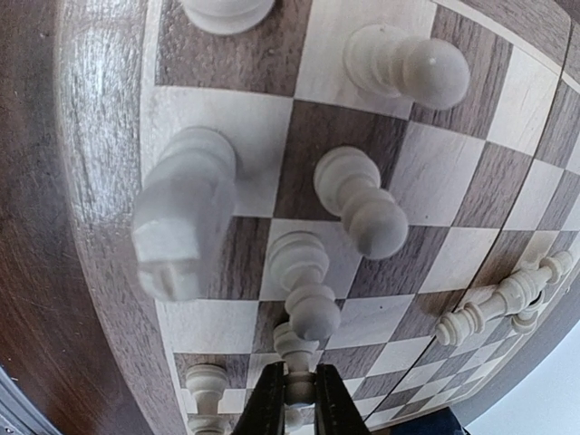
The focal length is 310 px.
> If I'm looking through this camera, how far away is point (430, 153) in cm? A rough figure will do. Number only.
8
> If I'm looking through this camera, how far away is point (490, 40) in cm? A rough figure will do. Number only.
6
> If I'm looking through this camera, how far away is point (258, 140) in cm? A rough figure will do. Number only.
7
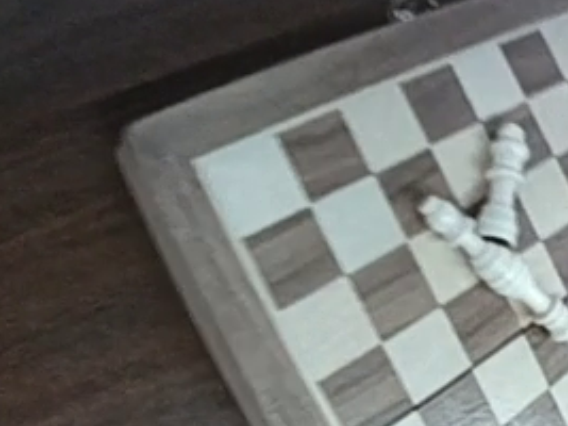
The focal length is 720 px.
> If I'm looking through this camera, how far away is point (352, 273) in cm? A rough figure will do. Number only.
27
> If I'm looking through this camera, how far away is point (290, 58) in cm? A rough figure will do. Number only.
31
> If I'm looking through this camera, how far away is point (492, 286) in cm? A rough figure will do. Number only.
28
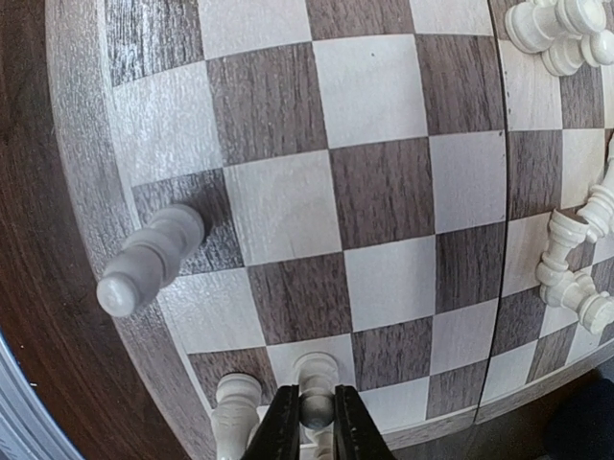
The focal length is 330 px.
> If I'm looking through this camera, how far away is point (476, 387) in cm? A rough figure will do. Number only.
12
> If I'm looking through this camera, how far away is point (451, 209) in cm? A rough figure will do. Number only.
10
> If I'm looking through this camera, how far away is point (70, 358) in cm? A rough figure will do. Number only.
13
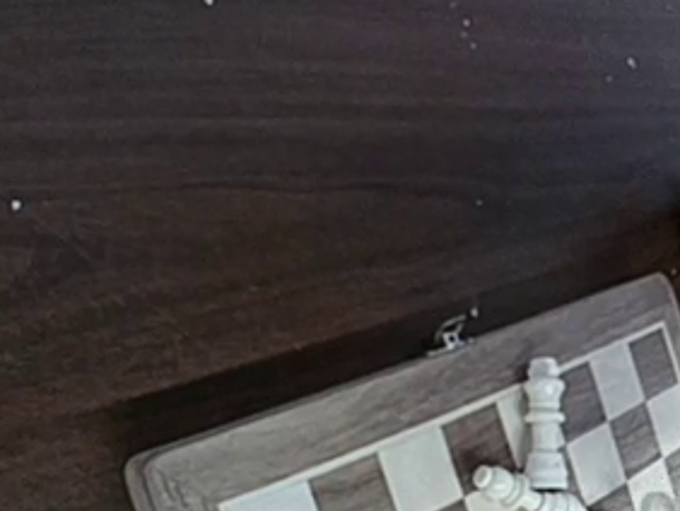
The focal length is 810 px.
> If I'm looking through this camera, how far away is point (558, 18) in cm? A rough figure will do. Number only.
45
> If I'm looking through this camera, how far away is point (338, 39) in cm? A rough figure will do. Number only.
36
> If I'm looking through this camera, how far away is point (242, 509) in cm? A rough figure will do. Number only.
26
